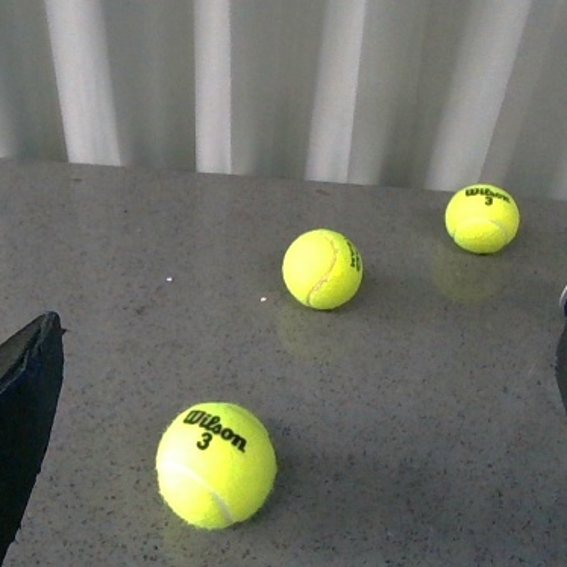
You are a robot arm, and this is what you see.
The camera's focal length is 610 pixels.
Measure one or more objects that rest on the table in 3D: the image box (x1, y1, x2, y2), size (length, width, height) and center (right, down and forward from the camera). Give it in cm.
- yellow tennis ball: [156, 403, 277, 529], [5.8, 5.6, 5.8], [-3.8, 11.0, 35.7] cm

